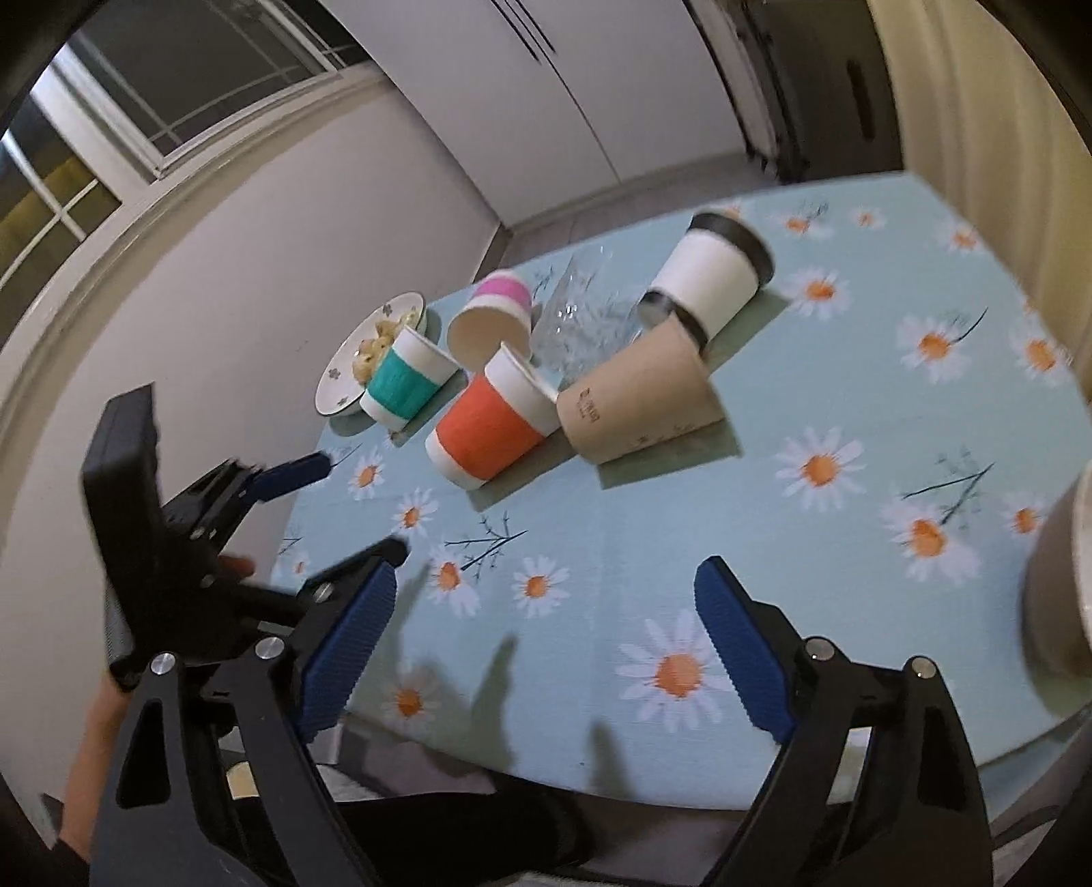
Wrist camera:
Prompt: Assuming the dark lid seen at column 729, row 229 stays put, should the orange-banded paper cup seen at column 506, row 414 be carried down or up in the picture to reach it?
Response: up

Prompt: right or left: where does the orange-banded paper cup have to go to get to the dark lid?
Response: right

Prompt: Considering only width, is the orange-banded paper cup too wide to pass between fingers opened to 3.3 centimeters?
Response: yep

